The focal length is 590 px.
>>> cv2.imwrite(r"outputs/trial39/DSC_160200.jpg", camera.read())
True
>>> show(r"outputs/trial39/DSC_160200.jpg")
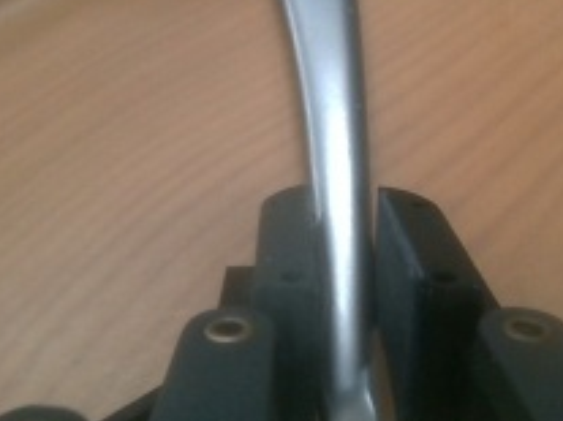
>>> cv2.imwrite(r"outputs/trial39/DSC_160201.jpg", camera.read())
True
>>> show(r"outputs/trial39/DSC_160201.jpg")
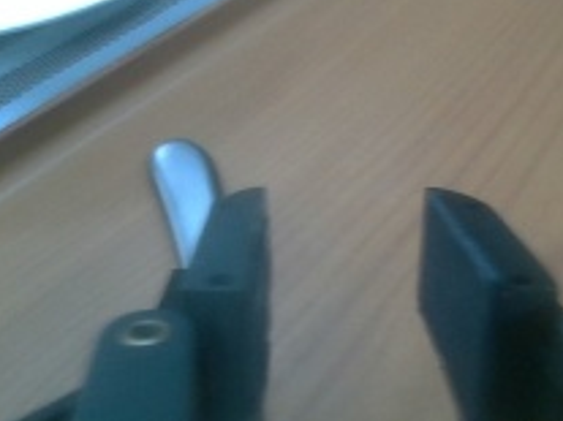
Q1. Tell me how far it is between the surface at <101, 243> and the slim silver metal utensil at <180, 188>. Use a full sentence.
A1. Between the surface at <101, 243> and the slim silver metal utensil at <180, 188>, the distance is 2.6 centimeters.

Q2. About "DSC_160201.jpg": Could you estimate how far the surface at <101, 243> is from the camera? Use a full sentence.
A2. Relative to the camera, the surface at <101, 243> sits at a depth of 16.0 centimeters.

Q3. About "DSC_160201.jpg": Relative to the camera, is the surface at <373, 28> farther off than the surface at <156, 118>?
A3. Yes

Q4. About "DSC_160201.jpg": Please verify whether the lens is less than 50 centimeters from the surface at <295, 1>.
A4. Yes

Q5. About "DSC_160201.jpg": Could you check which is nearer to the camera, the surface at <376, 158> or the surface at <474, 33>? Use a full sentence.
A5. Of the surface at <376, 158> and the surface at <474, 33>, the lower depth value goes to the surface at <376, 158>.

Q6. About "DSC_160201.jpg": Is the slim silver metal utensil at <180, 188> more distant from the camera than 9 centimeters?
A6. Yes

